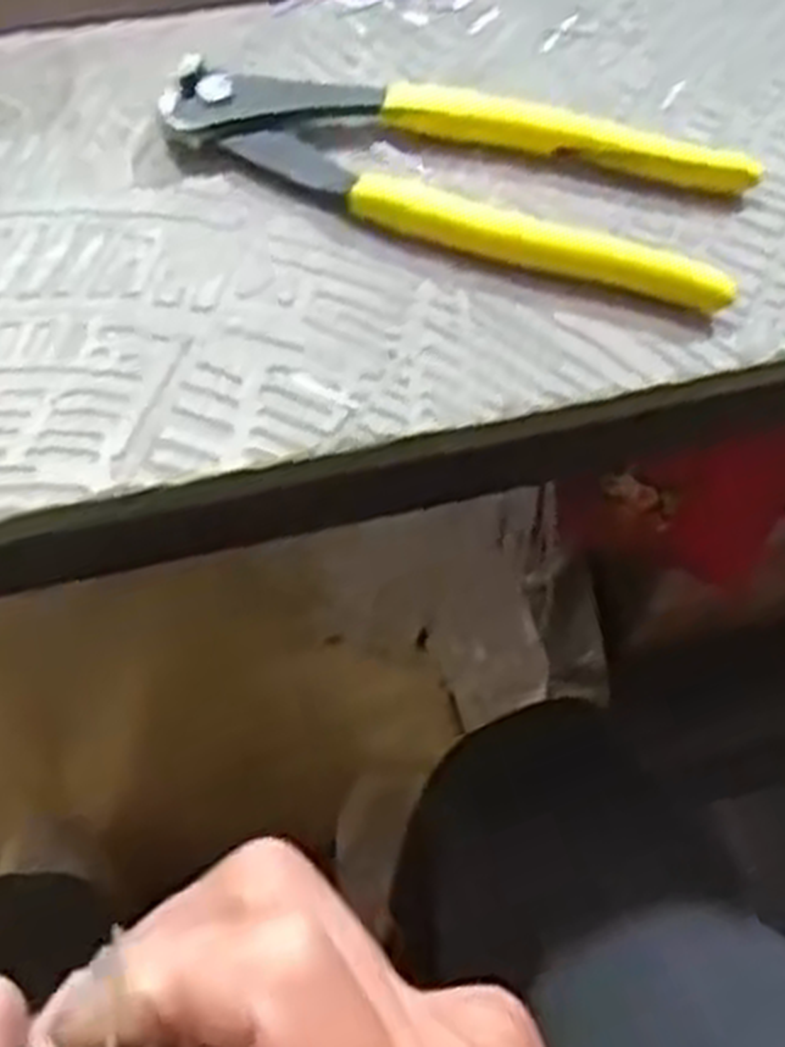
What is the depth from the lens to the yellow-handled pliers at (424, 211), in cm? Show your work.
Edges: (170, 138), (730, 276)
Real size across the view ≈ 16.4 cm
Size in the image = √((730 − 170)² + (276 − 138)²) = 577 px
Focal length ≈ 1330 px
Depth = focal length × real size / size in the image = 1330 × 16.4 / 577 = 37.8 cm
